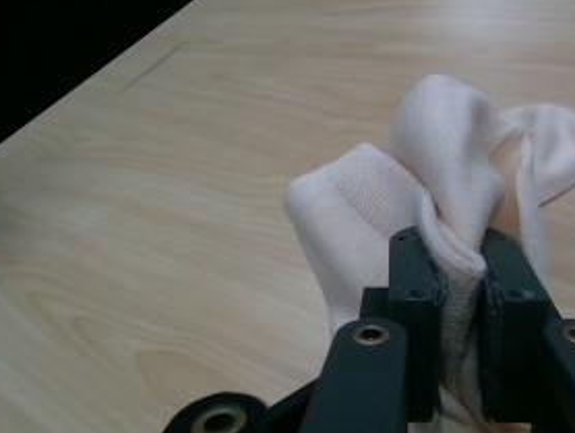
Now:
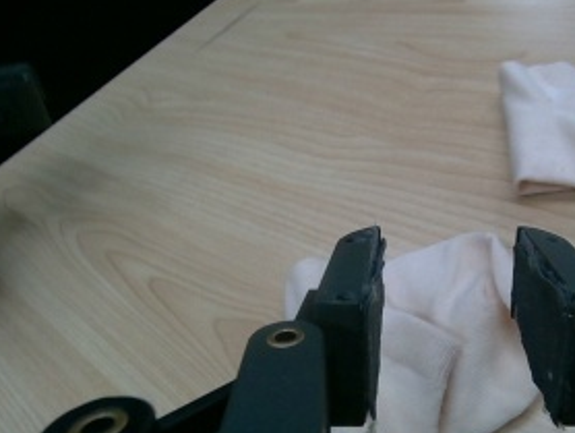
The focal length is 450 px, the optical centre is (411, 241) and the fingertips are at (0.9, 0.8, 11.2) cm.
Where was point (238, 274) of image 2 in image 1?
[160, 309]
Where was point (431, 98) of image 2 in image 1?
[340, 139]
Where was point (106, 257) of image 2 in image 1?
[29, 299]
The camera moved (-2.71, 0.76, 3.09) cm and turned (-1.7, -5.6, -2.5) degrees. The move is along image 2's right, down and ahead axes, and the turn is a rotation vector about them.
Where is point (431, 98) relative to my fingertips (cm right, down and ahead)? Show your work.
Match in image 1: (340, 139)
Lens distortion: small
With the camera's turn undone = (340, 139) rotated by (1.7, 5.6, 2.5) degrees = (389, 124)
Parallax in x = 389 − 431 = -42 px
Pixels from centre = 389 − 411 = -22 px
Depth = (focal length × move right − pixels from centre × move ahead) / parallax = (450 × (-2.71) − (-22) × 3.09) / (-42) = (-1219.5 − (-67.98)) / (-42) = -1151.52 / (-42) = 27.4 cm
Right of the camera = (x − centre x) × depth / focal length = (431 − 411) × 27.4 / 450 = 1.2 cm
Down from the camera = (y − centre y) × depth / focal length = (98 − 241) × 27.4 / 450 = -8.7 cm
Offset = (right, down, depth) − fingertips = (1.2, -8.7, 27.4) − (0.9, 0.8, 11.2) = (0.3, -9.5, 16.2) cm
Would the fingertips close on that exact spot? no
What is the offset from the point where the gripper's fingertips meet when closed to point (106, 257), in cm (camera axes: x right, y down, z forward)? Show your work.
Match in image 1: (29, 299)
Lens distortion: small
With the camera's turn undone = (29, 299) rotated by (1.7, 5.6, 2.5) degrees = (98, 267)
Parallax in y = 267 − 257 = 10 px
Pixels from centre = 267 − 241 = 26 px
Depth = (focal length × move down − pixels from centre × move ahead) / parallax = (450 × 0.76 − 26 × 3.09) / 10 = (342 − 80.34) / 10 = 261.66 / 10 = 26.2 cm
Right of the camera ≈ -17.9 cm
Down from the camera ≈ 1.0 cm
Offset = (right, down, depth) − fingertips = (-17.9, 1.0, 26.2) − (0.9, 0.8, 11.2) = (-18.8, 0.2, 15.0) cm
Would the fingertips close on that exact spot? no
